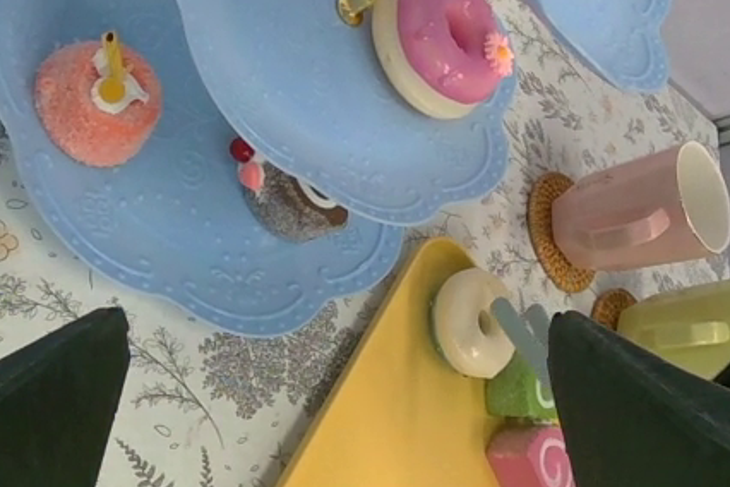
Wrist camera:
### Check whether the orange pastry at x=98, y=103 lies right of the TCP. Write 1 for yes and 0 for no.
0

### What distance along the pointing axis separates the jaws from the orange pastry at x=98, y=103 in m?
0.16 meters

### How far apart are the jaw tips and the pink mug at x=640, y=210 in m?
0.41 meters

### to reach the pink doughnut at x=442, y=38 do the jaws go right? Write 1 for yes and 0 for no.
1

